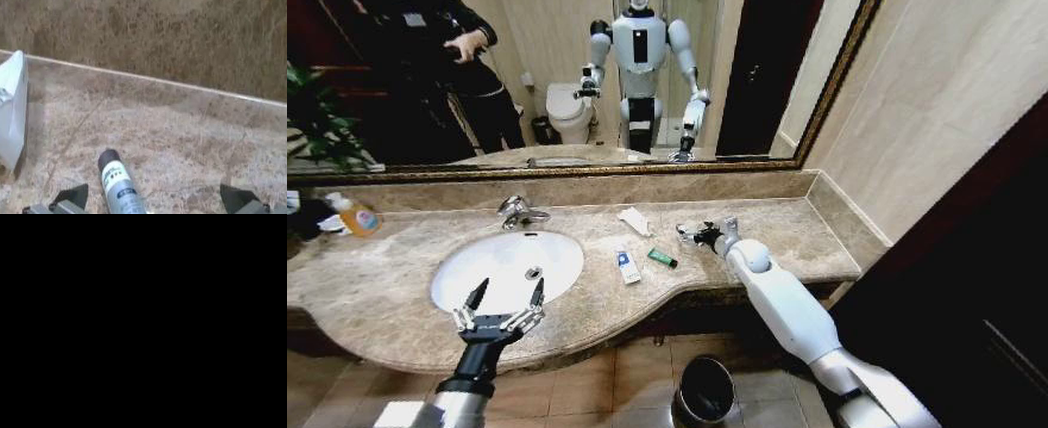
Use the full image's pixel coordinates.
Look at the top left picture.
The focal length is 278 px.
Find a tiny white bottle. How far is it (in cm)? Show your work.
Position in the image: (119, 190)
Edges: (104, 195), (133, 183)
Span in the image = √((133 - 104)² + (195 - 183)²) = 31 px
True span ≈ 2.4 cm
Depth = focal length · true span / span in the image = 278 · 2.4 / 31 = 21.5 cm
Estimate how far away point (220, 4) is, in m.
0.314
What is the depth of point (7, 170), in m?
0.265
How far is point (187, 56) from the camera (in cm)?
34.9
